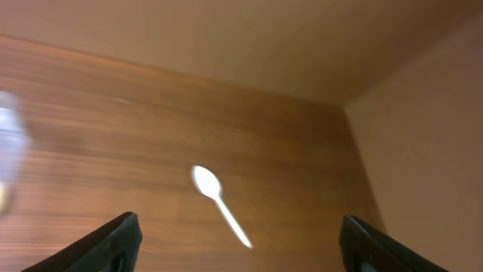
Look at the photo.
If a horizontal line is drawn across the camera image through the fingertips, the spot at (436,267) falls below it.
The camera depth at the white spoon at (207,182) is 0.47 m.
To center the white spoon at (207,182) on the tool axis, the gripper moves 0.06 m left and 0.21 m down.
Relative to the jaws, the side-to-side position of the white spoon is 0.06 m left.
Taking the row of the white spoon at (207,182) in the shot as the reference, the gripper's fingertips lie below it.
